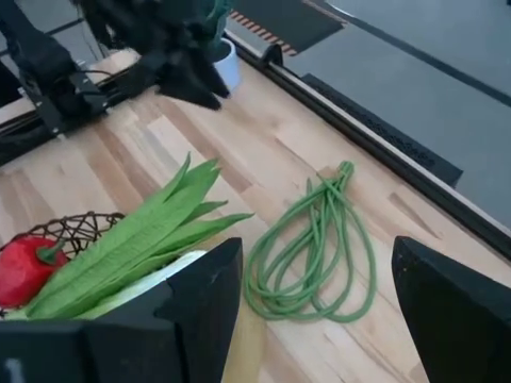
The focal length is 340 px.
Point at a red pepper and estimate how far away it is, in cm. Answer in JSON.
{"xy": [32, 256], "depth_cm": 41.4}
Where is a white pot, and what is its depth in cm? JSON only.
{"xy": [226, 65], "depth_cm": 70.6}
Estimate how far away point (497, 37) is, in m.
2.244
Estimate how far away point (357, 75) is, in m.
2.145
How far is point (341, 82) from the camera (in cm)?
211.8
